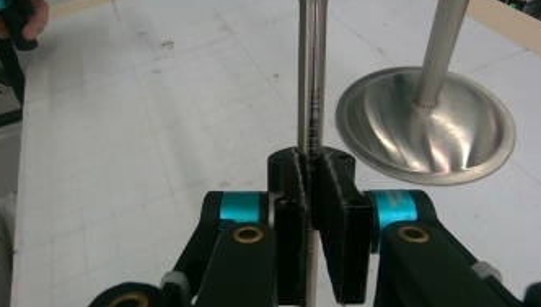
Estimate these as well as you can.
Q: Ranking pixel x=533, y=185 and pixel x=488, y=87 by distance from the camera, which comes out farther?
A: pixel x=488, y=87
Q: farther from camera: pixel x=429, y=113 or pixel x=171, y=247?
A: pixel x=429, y=113
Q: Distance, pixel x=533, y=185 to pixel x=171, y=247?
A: 26cm
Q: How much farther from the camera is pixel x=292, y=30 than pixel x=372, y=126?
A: 13cm
